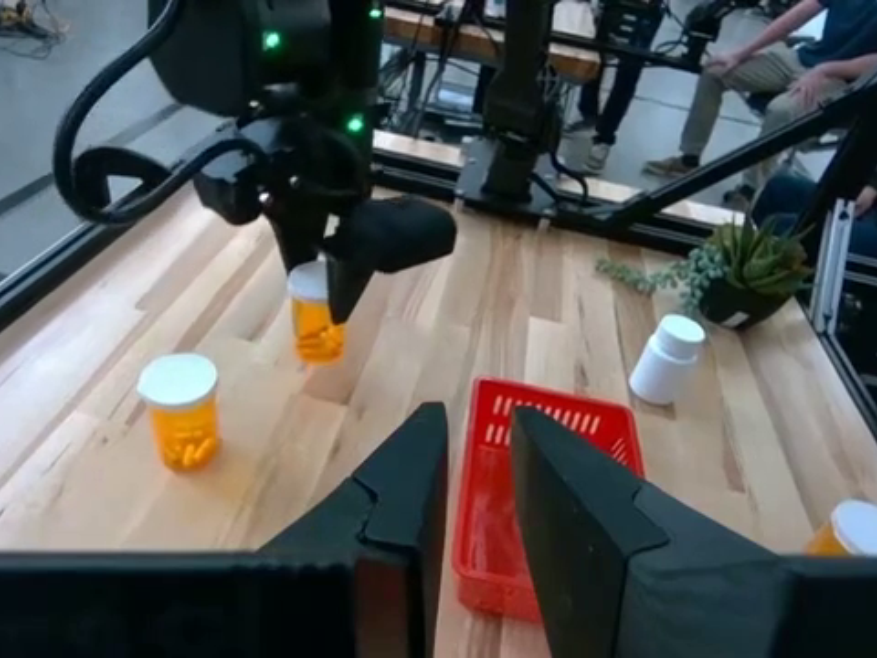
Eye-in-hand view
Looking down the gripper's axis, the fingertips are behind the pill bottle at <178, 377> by 0.230 m.
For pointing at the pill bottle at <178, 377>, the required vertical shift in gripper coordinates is down.
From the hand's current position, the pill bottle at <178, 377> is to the left.
